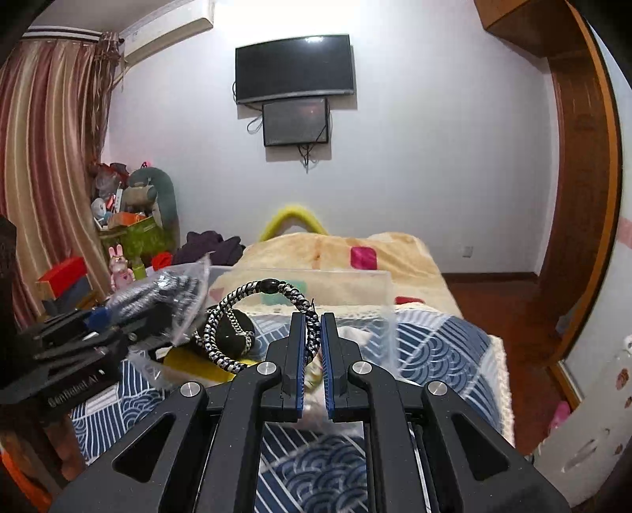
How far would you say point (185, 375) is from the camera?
0.166 m

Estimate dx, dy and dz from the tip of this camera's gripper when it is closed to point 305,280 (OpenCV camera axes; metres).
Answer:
(-0.005, -0.015, 0.156)

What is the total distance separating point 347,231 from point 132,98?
2092 mm

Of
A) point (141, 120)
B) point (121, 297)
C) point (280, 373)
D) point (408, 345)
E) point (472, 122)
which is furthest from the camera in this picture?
point (141, 120)

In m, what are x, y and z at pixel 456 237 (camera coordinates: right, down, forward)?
(1.067, -0.176, 1.537)

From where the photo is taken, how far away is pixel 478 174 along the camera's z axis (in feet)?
4.310

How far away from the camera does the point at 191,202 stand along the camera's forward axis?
64.35 inches

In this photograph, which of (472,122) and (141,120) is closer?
(472,122)

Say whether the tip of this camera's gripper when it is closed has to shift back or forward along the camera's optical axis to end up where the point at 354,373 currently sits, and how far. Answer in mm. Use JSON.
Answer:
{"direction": "back", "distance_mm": 54}

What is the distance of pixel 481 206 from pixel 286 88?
1533 millimetres

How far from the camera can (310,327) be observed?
0.121 m

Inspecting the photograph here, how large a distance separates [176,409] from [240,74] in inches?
67.23

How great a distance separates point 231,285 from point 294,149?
52.52 inches

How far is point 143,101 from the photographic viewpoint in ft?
4.216

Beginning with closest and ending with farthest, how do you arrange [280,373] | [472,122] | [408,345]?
[280,373] → [408,345] → [472,122]

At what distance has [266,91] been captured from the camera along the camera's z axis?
3.975 ft

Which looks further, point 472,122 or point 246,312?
point 472,122

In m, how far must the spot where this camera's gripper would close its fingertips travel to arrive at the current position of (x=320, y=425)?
0.106

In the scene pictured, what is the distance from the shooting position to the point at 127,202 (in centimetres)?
143.7

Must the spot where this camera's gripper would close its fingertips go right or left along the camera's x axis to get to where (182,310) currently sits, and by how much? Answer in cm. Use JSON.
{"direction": "left", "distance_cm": 9.1}

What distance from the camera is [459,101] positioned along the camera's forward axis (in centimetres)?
112.1

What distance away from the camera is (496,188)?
1324 millimetres

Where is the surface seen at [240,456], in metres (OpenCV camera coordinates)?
(-0.016, 0.046, 0.042)

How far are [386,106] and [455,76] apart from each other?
0.597 meters

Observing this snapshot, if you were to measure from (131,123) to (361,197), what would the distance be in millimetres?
1947

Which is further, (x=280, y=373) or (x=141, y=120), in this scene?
(x=141, y=120)

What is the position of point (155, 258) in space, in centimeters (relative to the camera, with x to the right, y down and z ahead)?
(-78.9, -1.7, 108.0)
